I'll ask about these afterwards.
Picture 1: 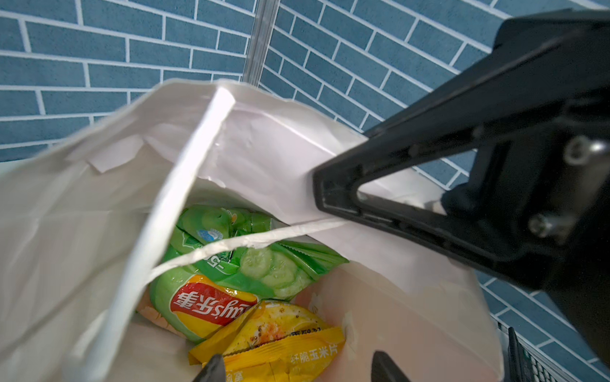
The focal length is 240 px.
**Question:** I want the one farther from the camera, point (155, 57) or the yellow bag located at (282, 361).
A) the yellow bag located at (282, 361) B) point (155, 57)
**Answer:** B) point (155, 57)

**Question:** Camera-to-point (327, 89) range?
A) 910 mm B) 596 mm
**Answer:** B) 596 mm

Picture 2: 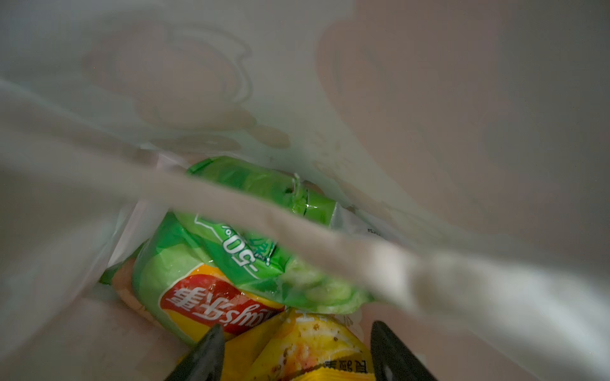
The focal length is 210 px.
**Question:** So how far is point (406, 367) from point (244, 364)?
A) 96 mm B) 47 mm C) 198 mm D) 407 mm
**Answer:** A) 96 mm

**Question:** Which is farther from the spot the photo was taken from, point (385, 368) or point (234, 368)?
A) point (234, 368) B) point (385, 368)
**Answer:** A) point (234, 368)

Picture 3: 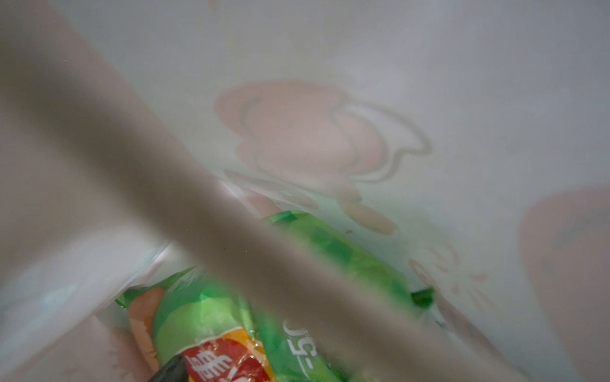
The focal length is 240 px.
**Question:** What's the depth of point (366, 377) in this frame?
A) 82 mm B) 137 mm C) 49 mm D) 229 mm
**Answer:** A) 82 mm

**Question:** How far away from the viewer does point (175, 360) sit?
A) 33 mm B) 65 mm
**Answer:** B) 65 mm

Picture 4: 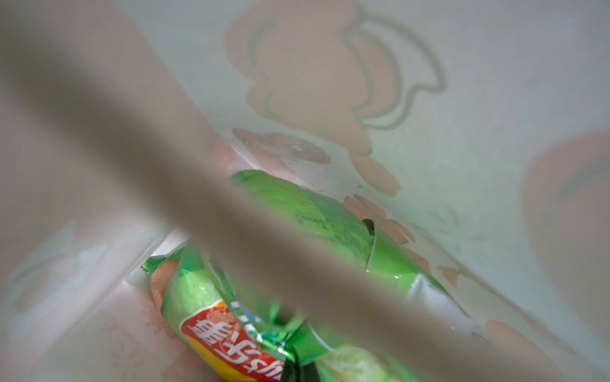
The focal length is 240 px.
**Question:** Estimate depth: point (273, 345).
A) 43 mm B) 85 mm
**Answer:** B) 85 mm

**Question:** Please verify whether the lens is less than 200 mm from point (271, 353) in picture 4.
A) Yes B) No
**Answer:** A) Yes

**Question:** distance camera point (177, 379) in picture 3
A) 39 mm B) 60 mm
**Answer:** B) 60 mm

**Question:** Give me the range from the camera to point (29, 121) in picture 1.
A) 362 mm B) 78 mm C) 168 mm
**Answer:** A) 362 mm

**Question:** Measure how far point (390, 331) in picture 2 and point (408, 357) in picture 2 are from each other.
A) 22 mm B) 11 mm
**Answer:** B) 11 mm

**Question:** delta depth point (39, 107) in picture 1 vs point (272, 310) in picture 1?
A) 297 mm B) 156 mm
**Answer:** B) 156 mm

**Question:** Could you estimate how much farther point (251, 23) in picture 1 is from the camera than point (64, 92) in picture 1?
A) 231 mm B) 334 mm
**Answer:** A) 231 mm

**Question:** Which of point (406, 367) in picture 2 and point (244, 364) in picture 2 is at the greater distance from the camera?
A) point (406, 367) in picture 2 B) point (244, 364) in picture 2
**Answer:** B) point (244, 364) in picture 2

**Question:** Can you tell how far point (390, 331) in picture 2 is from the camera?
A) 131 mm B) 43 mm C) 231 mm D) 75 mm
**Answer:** D) 75 mm

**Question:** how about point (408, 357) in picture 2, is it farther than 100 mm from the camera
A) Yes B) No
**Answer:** B) No

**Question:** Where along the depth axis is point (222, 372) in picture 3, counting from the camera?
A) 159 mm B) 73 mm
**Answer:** B) 73 mm

